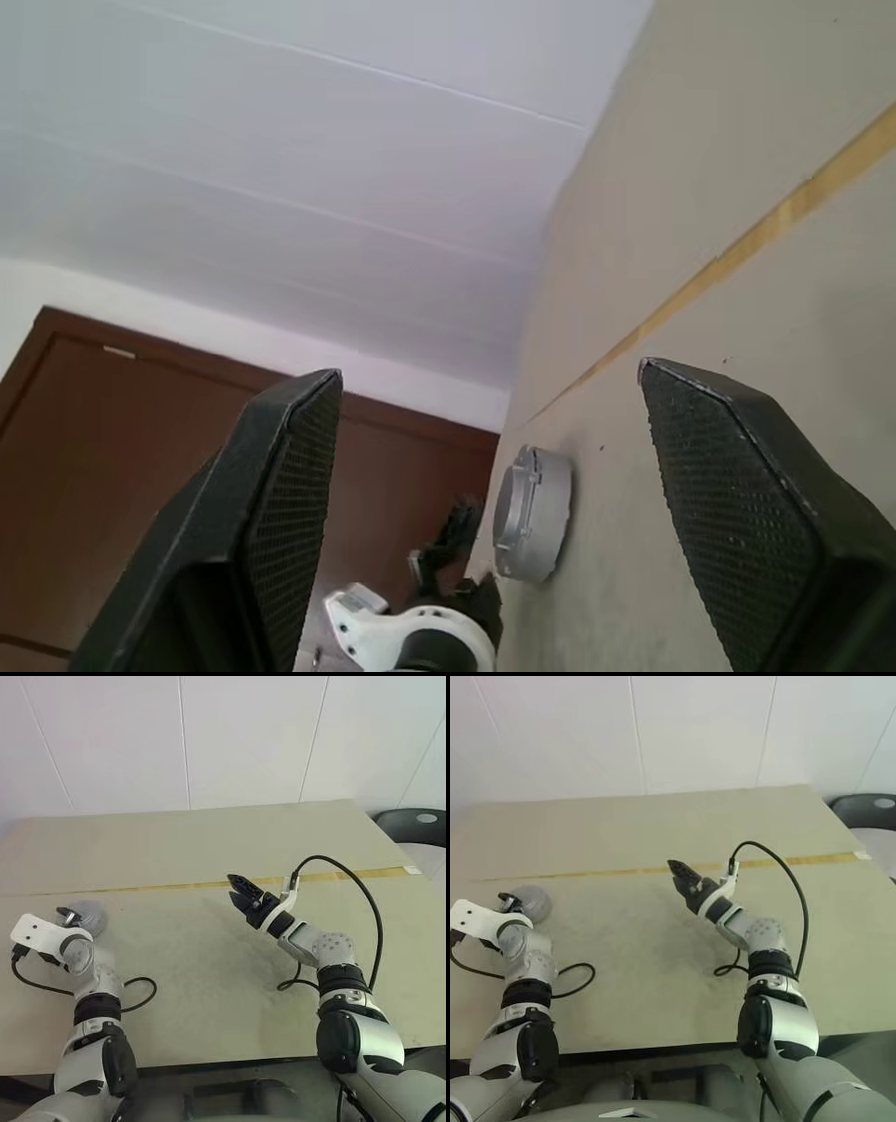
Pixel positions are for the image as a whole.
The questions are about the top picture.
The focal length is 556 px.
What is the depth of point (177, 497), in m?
0.064
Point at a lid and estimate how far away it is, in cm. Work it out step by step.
Location: (535, 513)
Edge pixels: (519, 580), (545, 450)
Apparent span = √((545 - 519)² + (580 - 450)²) = 133 px
Real span ≈ 8.1 cm
Depth = focal length · real span / apparent span = 556 · 8.1 / 133 = 33.9 cm
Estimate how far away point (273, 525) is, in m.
0.066
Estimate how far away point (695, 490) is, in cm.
8.3
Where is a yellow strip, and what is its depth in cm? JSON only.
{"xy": [757, 231], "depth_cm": 20.2}
